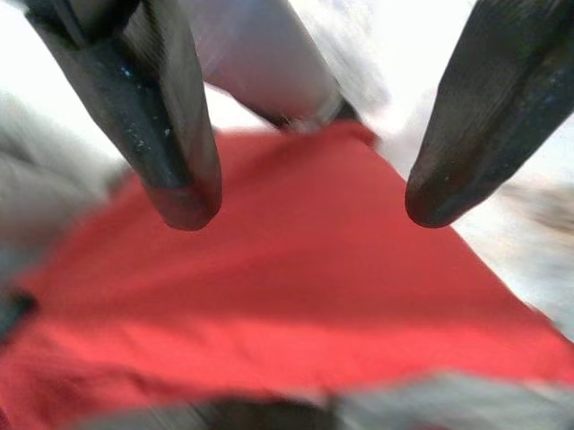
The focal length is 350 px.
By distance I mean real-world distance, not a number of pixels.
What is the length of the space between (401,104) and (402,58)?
77 mm

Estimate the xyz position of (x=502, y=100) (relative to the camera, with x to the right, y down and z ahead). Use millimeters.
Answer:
(37, -20, 60)

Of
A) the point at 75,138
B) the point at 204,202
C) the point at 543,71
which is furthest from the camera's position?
the point at 75,138

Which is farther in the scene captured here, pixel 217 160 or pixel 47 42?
pixel 217 160

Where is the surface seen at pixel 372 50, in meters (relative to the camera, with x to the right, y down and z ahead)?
(0.152, -0.298, 0.623)

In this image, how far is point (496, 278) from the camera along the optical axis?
0.728 ft

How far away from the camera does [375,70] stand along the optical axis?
24.85 inches

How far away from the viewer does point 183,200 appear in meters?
0.078

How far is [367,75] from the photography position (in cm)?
63.7

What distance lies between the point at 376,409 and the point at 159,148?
3.309 feet

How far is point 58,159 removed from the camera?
889 mm

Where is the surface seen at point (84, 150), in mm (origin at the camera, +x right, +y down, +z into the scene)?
(-496, -167, 862)

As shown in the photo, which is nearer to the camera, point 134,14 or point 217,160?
point 134,14

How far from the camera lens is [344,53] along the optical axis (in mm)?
635

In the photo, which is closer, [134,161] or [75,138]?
[134,161]

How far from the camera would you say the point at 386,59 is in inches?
24.47

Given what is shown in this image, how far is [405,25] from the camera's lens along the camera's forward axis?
600mm

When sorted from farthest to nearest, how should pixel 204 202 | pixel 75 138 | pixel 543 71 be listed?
pixel 75 138 → pixel 204 202 → pixel 543 71

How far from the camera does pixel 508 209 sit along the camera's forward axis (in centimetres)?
65.6

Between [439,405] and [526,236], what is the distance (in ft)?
1.584

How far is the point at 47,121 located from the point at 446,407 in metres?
1.213

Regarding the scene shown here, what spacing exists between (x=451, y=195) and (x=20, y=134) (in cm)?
110.8
